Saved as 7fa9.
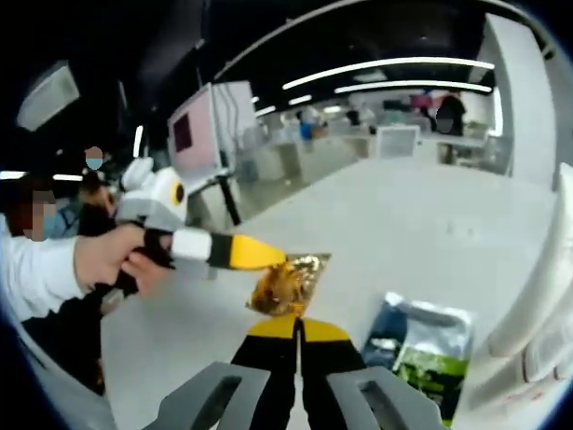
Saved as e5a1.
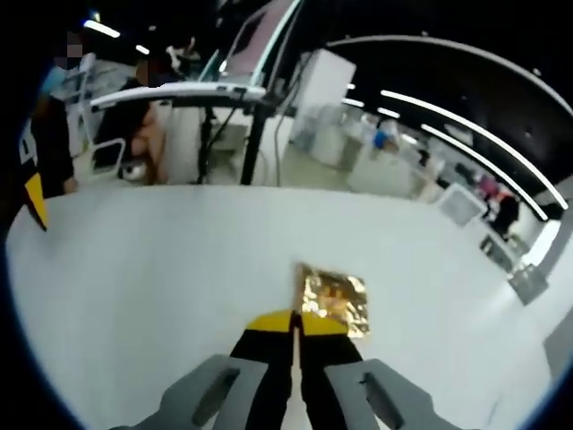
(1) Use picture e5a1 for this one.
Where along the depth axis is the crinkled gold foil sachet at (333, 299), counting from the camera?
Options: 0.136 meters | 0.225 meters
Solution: 0.136 meters
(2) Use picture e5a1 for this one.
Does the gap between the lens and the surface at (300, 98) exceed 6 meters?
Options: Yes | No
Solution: No
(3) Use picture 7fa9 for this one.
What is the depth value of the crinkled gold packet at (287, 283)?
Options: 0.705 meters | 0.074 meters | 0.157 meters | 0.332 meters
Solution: 0.157 meters
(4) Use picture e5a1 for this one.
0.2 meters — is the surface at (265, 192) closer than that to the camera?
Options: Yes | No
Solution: No
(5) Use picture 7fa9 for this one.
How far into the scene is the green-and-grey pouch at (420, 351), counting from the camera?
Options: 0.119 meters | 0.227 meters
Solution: 0.119 meters
